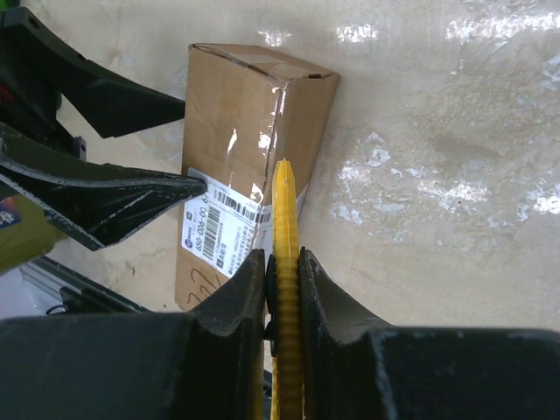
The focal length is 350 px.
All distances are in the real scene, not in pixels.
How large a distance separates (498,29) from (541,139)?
0.213ft

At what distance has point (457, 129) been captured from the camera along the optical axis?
0.211 m

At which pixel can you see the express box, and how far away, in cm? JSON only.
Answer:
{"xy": [245, 131], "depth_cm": 21.1}

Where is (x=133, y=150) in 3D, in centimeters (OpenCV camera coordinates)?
(-17.7, -7.5, 39.4)

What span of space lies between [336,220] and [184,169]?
0.126 meters

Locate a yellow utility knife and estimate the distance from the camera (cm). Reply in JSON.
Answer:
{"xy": [284, 210], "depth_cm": 13.6}

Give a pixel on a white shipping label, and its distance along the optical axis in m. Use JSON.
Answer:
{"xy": [223, 229], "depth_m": 0.256}

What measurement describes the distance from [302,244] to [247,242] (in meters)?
0.077

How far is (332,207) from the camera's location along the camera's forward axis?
0.280 m

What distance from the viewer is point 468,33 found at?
19.1cm

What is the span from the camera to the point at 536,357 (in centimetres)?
3.2

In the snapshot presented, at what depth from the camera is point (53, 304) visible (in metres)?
0.722

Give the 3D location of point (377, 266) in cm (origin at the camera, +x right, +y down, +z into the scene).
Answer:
(7.3, 4.1, 27.8)

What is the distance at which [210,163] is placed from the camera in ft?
0.779

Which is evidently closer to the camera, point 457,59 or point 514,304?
point 457,59

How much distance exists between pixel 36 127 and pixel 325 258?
232mm

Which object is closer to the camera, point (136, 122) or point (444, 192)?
point (444, 192)

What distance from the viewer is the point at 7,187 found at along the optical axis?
0.210 m

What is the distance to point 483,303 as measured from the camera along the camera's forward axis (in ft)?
0.793

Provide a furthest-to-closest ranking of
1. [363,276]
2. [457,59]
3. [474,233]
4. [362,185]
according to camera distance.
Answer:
[363,276] → [362,185] → [474,233] → [457,59]
